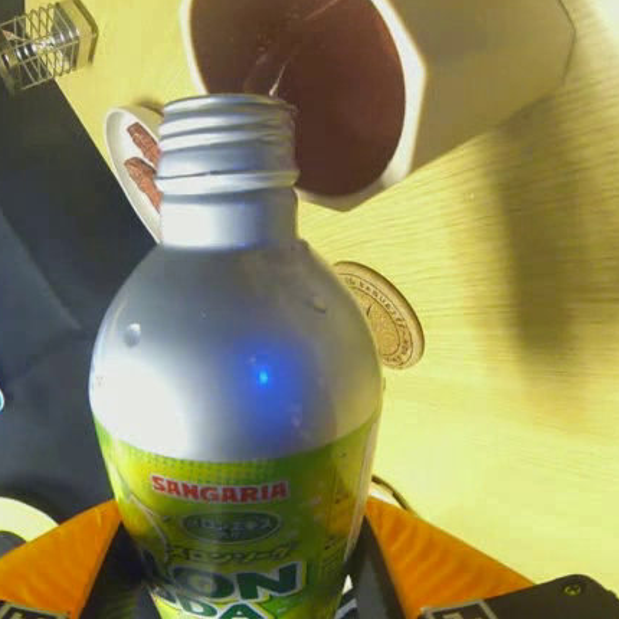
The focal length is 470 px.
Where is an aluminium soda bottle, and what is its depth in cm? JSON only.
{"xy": [236, 363], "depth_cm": 7.9}
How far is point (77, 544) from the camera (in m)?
0.10
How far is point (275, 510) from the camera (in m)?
0.09
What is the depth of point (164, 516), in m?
0.09
